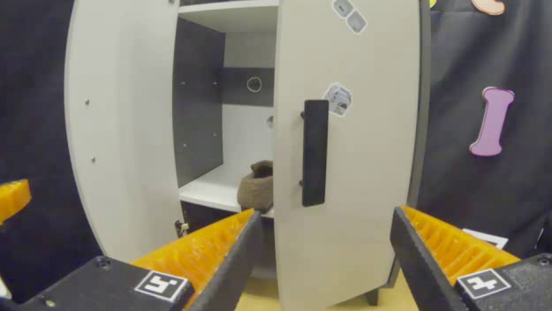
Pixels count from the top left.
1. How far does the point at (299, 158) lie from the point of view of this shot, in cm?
37.3 centimeters.
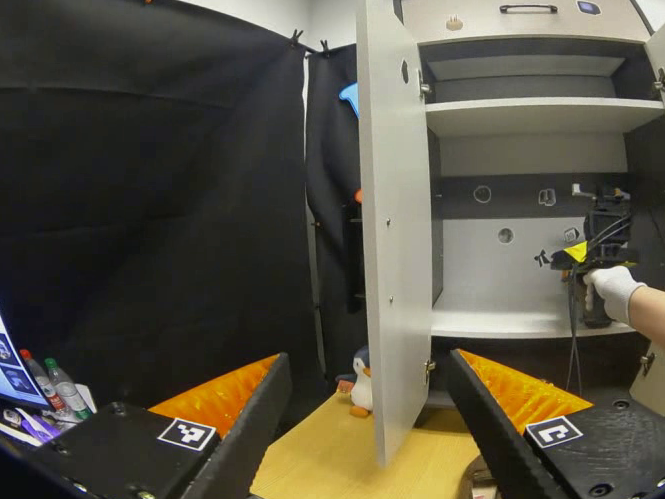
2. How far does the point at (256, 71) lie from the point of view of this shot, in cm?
85.1 centimeters.
